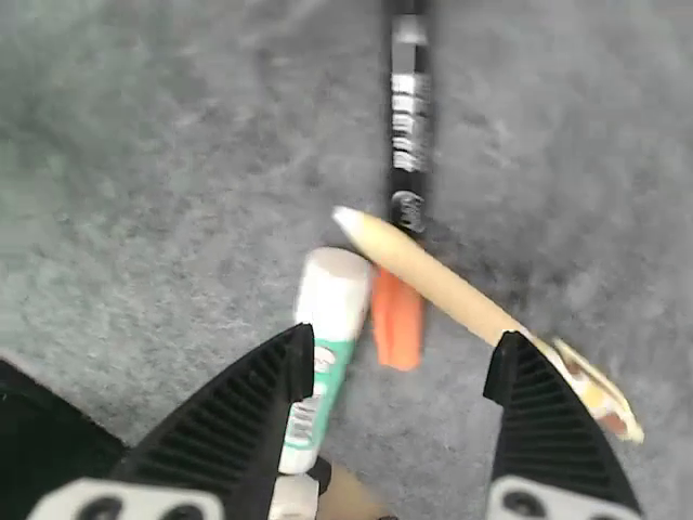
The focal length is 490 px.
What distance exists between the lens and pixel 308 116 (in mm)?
136

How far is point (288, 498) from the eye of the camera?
18.1 cm

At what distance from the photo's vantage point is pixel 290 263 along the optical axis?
0.155 meters

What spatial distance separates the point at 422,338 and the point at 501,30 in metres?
0.096

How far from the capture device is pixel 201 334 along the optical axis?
166 mm

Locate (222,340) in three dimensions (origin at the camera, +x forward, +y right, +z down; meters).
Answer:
(0.167, -0.046, 0.027)

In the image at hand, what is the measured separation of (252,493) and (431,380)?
0.323 ft

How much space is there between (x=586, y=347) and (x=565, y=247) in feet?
0.130

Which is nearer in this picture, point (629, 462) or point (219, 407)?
point (219, 407)

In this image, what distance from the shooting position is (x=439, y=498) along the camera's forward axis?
0.199 metres

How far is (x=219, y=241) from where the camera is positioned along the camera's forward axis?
0.151 meters

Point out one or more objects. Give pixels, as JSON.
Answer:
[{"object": "glue stick", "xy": [318, 325]}]

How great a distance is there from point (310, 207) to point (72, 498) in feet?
0.313

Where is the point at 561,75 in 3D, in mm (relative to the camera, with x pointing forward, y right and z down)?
(132, 55, -50)

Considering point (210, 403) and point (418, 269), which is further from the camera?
point (418, 269)

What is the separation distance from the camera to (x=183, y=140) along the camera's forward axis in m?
0.138

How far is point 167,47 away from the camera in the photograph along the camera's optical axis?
5.05 inches

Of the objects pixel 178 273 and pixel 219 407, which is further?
pixel 178 273
